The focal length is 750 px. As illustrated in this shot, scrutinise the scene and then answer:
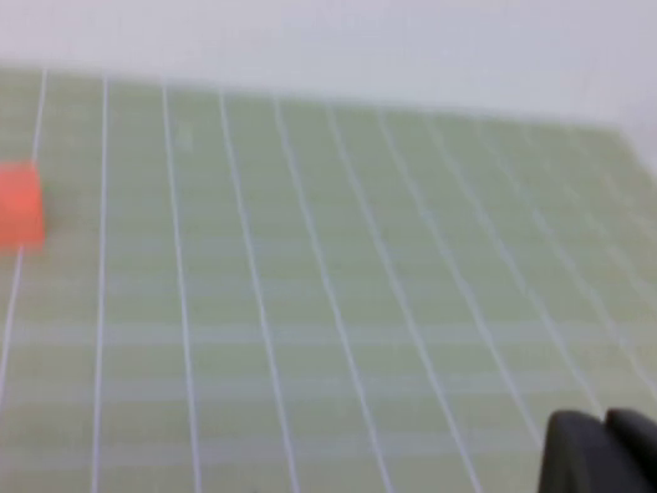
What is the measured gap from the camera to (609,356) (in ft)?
1.688

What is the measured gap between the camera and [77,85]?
2.033ft

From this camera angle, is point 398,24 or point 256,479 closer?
point 256,479

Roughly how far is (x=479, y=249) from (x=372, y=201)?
0.090 meters

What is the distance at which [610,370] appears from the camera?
0.504 metres

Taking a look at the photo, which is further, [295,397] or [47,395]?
[295,397]

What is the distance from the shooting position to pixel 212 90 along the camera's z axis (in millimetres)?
663

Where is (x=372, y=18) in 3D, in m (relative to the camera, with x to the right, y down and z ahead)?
(0.040, -0.208, 0.692)

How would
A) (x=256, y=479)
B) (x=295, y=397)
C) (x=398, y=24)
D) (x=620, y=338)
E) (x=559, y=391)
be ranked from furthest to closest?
(x=398, y=24) → (x=620, y=338) → (x=559, y=391) → (x=295, y=397) → (x=256, y=479)

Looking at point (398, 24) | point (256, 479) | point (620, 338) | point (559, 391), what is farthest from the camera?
point (398, 24)

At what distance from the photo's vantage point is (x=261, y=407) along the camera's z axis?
1.351 feet

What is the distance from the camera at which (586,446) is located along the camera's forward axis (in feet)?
0.328

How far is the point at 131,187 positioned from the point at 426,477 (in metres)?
0.288

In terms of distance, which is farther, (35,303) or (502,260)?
(502,260)

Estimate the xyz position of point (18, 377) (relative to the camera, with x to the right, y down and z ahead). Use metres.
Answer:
(-0.163, 0.069, 0.390)

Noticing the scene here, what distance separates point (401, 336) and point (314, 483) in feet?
0.424

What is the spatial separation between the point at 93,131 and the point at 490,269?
1.048ft

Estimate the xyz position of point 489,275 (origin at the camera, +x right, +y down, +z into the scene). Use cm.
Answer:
(11.7, 2.1, 55.3)

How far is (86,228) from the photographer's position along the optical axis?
0.493 m

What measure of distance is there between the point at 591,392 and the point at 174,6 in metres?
0.456

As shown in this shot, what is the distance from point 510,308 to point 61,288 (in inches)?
11.77

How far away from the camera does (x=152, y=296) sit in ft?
1.504

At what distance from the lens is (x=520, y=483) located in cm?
41.3
